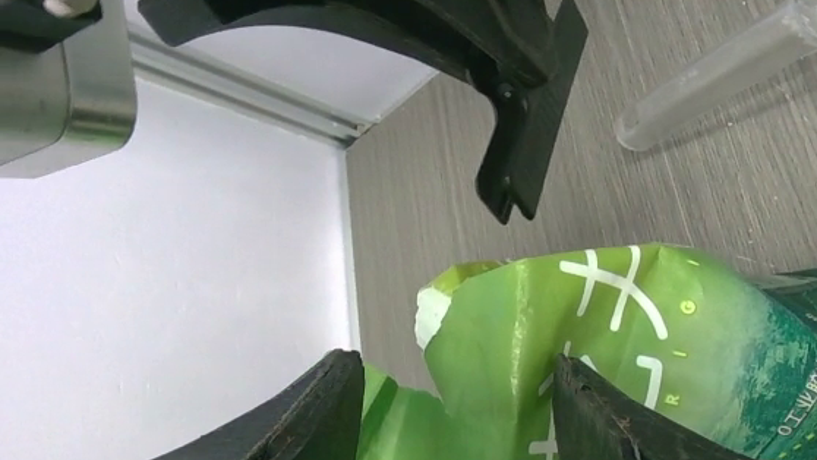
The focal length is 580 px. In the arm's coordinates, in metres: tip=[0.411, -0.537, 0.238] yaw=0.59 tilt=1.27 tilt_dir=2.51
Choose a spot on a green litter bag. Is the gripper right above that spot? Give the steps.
Green litter bag: at (788, 368)
Going straight down, the gripper lands at: (468, 369)
Error right in the image ≈ 0.055 m
Error up in the image ≈ 0.001 m
Image right, in the arm's axes = (cos(yaw), sin(yaw)) = (cos(0.59), sin(0.59)) = (0.831, 0.556)
Image up, in the arm's axes = (-sin(yaw), cos(yaw)) = (-0.556, 0.831)
Move = error right × image right + error up × image up = 0.055 × (0.831, 0.556) + 0.001 × (-0.556, 0.831) = (0.045, 0.031) m
Target = tip + move = (0.411, -0.537) + (0.045, 0.031) = (0.456, -0.506) m
Distance to move = √(0.045² + 0.031²) = 0.055 m
Lined up (within 0.02 m)? 0.055 ≥ 0.02, so no
